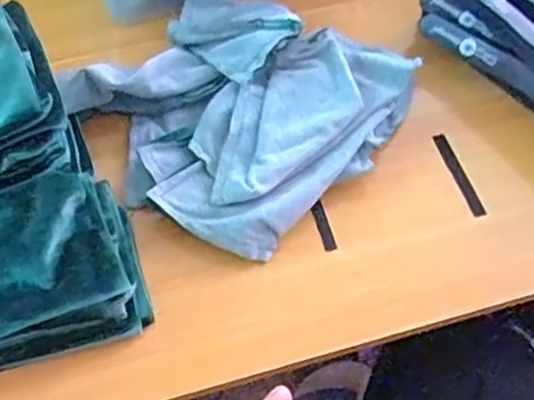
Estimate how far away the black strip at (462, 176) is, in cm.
51.3
